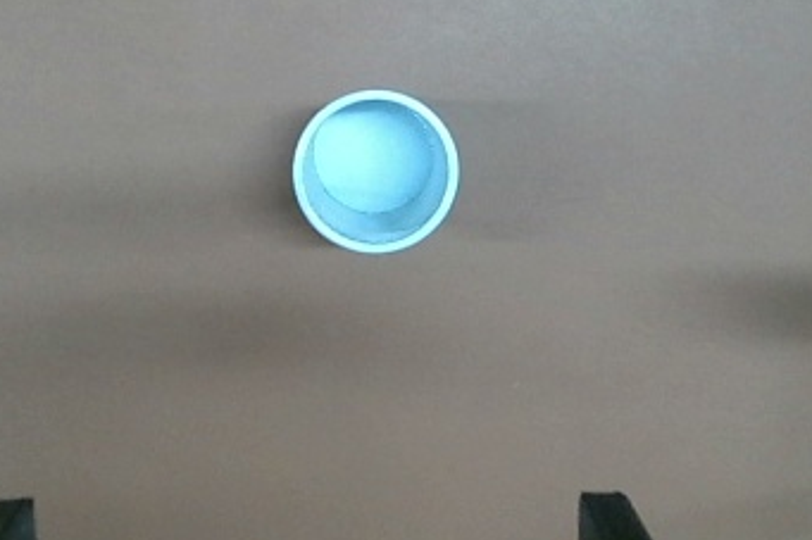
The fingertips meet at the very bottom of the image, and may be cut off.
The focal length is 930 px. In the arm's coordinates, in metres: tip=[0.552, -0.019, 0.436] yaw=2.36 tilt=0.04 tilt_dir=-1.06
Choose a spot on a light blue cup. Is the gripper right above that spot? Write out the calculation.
Light blue cup: at (377, 162)
Going straight down, the gripper lands at: (372, 202)
Error right in the picture ≈ 0.003 m
Error up in the picture ≈ 0.025 m
Picture right, in the arm's axes = (cos(yaw), sin(yaw)) = (cos(2.36), sin(2.36)) = (-0.710, 0.704)
Picture up, in the arm's axes = (-sin(yaw), cos(yaw)) = (-0.704, -0.710)
Move = error right × picture right + error up × picture up = 0.003 × (-0.710, 0.704) + 0.025 × (-0.704, -0.710) = (-0.020, -0.016) m
Target = tip + move = (0.552, -0.019) + (-0.020, -0.016) = (0.532, -0.035) m
Distance to move = √((-0.020)² + (-0.016)²) = 0.026 m
Lined up (within 0.02 m)? 0.026 ≥ 0.02, so no
